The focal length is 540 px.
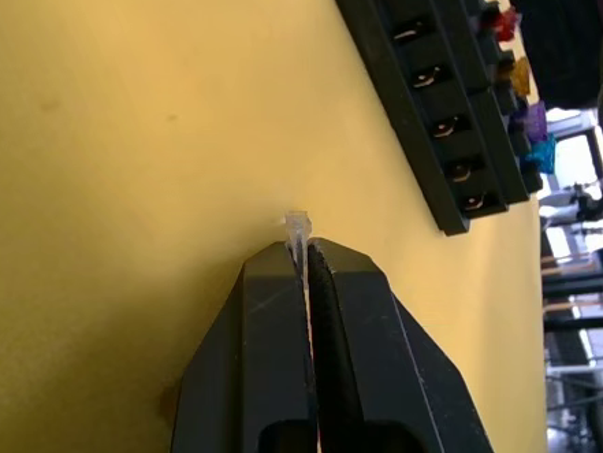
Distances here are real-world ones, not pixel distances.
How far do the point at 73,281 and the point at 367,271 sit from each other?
42mm

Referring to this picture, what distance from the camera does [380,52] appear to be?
16.0 centimetres

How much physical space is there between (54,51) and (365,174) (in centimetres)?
9.5

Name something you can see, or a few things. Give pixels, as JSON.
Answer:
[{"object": "tiny clear fuse", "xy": [294, 226]}]

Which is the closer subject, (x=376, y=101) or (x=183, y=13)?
(x=183, y=13)

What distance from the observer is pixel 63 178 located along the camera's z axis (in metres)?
0.068

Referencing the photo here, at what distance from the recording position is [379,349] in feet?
0.218

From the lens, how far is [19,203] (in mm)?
63

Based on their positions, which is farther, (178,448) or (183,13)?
(183,13)

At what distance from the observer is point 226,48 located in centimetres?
10.2

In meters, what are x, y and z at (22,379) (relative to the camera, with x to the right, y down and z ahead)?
(-0.033, 0.018, 0.061)

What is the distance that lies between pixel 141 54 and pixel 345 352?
5.5cm

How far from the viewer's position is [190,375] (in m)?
0.068

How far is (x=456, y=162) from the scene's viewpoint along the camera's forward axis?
0.181 meters

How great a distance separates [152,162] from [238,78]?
31mm

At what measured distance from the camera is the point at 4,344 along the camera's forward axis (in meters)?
0.060

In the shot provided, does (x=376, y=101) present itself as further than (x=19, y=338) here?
Yes

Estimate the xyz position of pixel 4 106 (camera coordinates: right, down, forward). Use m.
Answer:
(-0.037, -0.015, 0.063)
